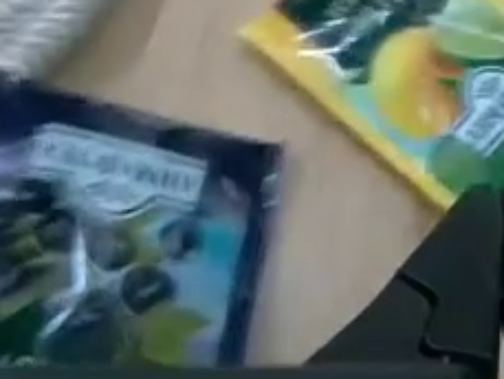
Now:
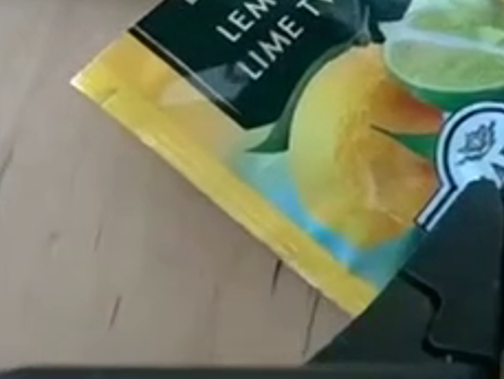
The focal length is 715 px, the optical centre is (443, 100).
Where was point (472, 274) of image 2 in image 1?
on the gripper
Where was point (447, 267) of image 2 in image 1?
on the gripper
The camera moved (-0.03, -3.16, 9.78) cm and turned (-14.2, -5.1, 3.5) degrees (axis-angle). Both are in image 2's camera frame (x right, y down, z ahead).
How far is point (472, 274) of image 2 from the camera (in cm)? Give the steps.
Match in image 1: it moves with the camera, so can't triangulate
Estimated depth ≈ 7.5 cm
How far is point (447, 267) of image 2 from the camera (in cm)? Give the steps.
Match in image 1: it moves with the camera, so can't triangulate
Estimated depth ≈ 7.6 cm
